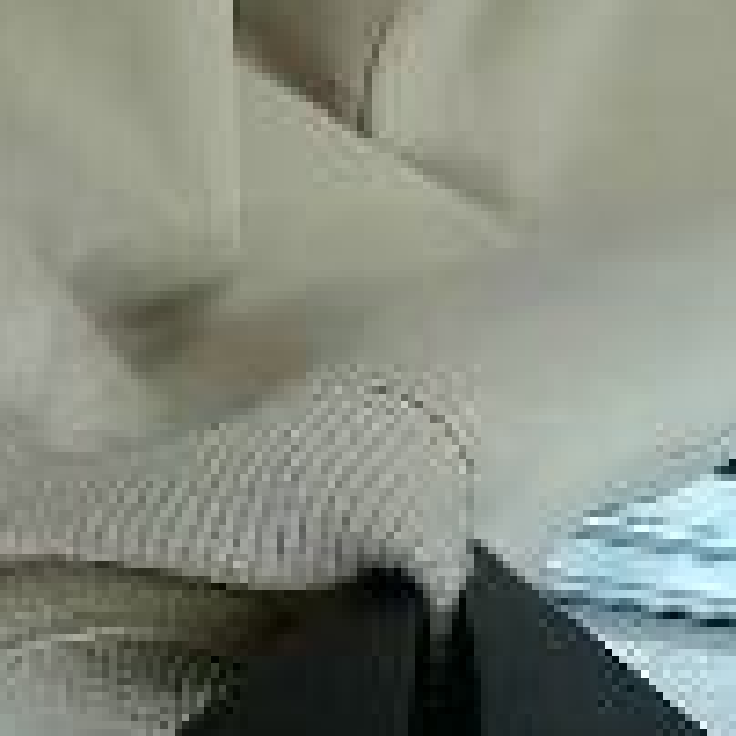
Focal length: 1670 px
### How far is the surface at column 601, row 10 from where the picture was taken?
About 0.362 m

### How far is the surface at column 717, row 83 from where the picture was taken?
About 0.369 m

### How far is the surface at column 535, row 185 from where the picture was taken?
About 0.362 m

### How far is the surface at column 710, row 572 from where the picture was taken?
About 0.413 m

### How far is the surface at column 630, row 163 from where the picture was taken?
About 0.368 m

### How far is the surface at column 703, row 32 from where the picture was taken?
About 0.368 m

